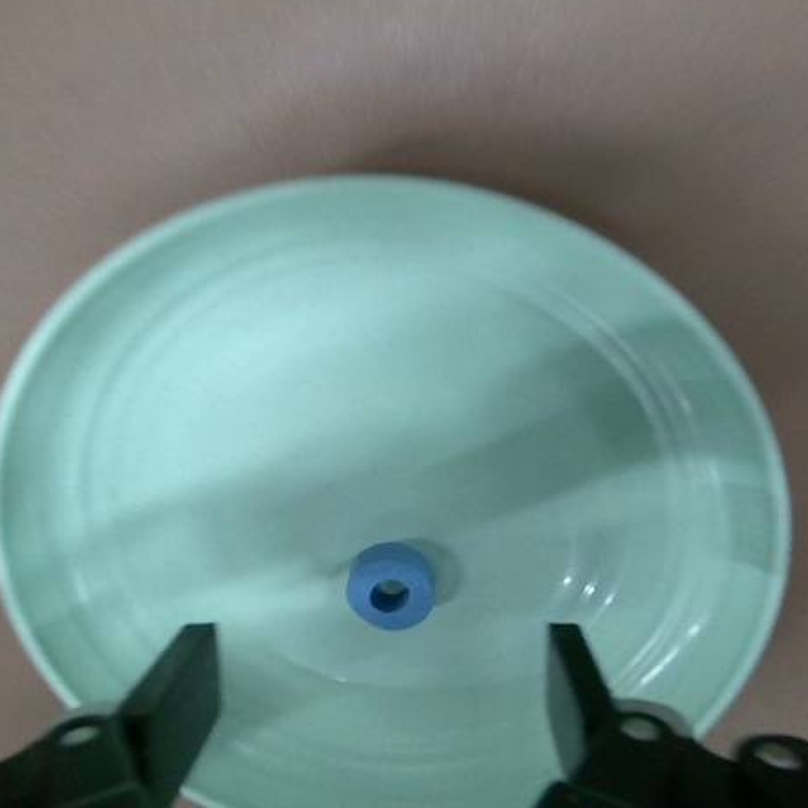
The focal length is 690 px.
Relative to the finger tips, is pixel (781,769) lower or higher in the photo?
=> lower
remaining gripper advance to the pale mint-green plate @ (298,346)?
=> roughly 14 mm
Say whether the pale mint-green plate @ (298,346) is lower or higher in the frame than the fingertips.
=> higher
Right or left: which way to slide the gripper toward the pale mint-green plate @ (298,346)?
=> left
